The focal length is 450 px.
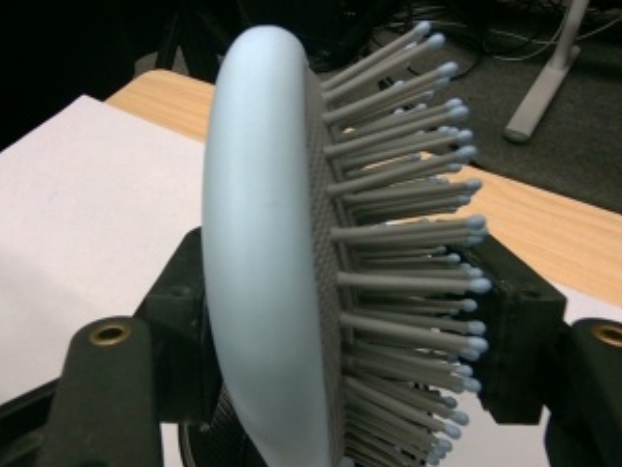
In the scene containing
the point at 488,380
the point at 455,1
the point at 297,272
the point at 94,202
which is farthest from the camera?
the point at 455,1

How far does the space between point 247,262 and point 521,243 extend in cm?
32.0

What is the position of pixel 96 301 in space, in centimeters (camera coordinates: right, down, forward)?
(-15.1, 4.8, 31.1)

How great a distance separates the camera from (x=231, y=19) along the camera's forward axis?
4.809ft

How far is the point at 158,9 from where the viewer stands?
135.2cm

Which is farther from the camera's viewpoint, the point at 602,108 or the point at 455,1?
the point at 455,1

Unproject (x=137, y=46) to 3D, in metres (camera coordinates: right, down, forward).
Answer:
(-0.566, -0.610, 1.438)

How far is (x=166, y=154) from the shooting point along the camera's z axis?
1.328 feet

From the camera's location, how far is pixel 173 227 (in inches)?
13.74

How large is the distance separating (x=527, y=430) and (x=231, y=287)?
23.6cm

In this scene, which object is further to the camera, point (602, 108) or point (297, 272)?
point (602, 108)

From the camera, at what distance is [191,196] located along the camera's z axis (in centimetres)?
36.8

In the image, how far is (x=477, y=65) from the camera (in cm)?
153.2

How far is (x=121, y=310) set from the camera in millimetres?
305

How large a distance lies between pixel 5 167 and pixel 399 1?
5.469 ft

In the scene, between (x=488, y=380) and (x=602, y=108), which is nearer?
(x=488, y=380)

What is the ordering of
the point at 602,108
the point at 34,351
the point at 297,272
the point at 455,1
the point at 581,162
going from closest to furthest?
the point at 297,272, the point at 34,351, the point at 581,162, the point at 602,108, the point at 455,1

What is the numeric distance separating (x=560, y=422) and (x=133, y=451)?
6.4 centimetres

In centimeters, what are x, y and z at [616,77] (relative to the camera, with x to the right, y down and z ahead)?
(95.1, -48.5, 142.4)

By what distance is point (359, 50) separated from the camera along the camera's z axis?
159.0cm

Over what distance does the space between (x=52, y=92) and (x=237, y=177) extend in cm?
132.4

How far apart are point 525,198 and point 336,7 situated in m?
1.267

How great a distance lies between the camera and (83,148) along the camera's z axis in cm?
41.9
